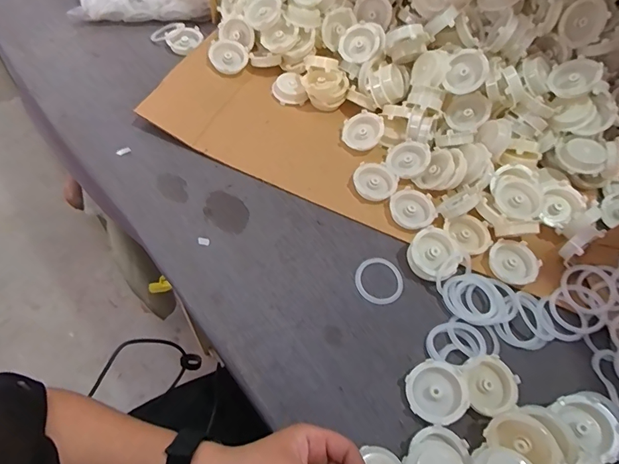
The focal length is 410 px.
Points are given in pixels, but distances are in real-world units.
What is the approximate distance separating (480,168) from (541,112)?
115 millimetres

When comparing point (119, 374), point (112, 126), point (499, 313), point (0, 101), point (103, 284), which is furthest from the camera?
point (0, 101)

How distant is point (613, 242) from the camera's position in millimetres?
511

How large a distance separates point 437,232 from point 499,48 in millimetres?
282

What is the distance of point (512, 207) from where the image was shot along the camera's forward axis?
21.02 inches

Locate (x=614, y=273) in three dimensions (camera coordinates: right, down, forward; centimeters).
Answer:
(36.7, 5.0, 51.4)

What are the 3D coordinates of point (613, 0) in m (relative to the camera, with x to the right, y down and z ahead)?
(0.426, -0.326, 0.601)

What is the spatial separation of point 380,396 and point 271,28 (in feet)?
1.74

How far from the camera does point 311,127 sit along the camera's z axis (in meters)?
0.61

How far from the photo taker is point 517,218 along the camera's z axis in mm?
514

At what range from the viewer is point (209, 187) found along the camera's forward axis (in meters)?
0.53

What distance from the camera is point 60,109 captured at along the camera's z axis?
0.56 meters

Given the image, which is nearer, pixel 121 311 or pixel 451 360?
pixel 451 360

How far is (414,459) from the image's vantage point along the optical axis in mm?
387

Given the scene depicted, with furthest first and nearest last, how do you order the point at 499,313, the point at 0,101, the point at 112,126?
the point at 0,101 → the point at 112,126 → the point at 499,313

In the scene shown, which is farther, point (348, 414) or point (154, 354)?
point (154, 354)

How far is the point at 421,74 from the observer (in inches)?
23.26

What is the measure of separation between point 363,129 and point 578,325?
36.4cm

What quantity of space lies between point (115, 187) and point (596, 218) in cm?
60.3

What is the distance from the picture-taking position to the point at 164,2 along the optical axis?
0.67m

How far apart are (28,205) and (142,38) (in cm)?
90.9

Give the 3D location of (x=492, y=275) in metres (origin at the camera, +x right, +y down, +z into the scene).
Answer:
(0.225, 0.054, 0.518)

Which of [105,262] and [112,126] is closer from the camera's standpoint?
[112,126]
